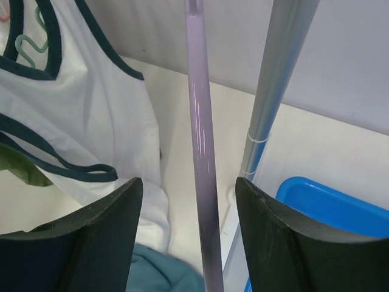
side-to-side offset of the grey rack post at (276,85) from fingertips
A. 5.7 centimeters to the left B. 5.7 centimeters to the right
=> B.
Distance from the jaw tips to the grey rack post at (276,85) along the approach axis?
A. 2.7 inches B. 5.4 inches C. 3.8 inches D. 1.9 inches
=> D.
